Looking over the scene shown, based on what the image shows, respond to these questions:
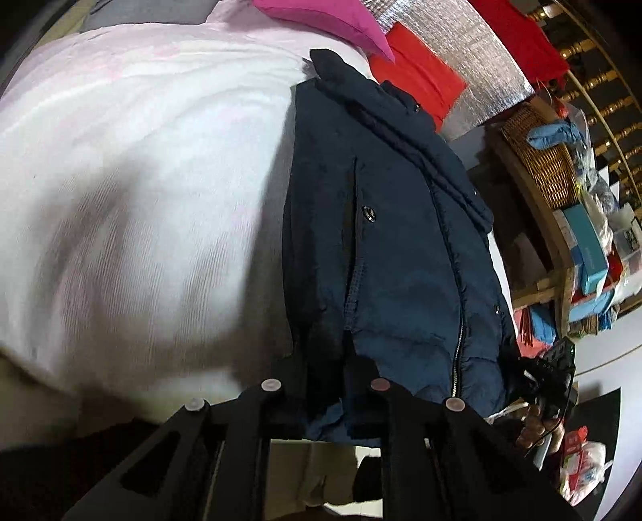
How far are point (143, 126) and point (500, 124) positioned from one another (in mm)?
1303

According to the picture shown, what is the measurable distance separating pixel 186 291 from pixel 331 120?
255 millimetres

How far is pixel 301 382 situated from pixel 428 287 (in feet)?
0.59

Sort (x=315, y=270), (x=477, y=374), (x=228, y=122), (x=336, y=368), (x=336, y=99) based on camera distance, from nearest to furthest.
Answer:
(x=336, y=368) < (x=315, y=270) < (x=228, y=122) < (x=477, y=374) < (x=336, y=99)

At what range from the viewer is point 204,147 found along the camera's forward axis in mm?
159

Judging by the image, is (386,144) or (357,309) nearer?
(357,309)

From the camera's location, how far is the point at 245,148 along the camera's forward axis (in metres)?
0.18

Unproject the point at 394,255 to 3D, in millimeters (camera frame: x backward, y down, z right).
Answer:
(-211, -17, 66)

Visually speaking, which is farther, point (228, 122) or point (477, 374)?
point (477, 374)

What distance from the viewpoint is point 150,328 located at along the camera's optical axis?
108 mm

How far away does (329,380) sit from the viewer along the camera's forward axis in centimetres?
11.0

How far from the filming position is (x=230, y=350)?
13.0cm

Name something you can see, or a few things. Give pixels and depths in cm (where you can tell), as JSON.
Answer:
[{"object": "wicker basket", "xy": [538, 160]}, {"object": "red garment", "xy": [417, 80], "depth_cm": 68.0}, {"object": "magenta garment", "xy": [332, 20]}, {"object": "silver quilted mat", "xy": [474, 67]}, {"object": "dark navy jacket", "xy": [384, 249], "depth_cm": 20.7}]

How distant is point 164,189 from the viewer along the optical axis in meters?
0.13

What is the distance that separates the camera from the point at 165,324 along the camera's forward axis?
11.4 centimetres

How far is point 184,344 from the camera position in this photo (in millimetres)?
117

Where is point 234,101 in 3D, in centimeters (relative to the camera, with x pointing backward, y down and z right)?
(-19.4, -17.5, -8.7)

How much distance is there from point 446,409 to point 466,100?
51.75 inches
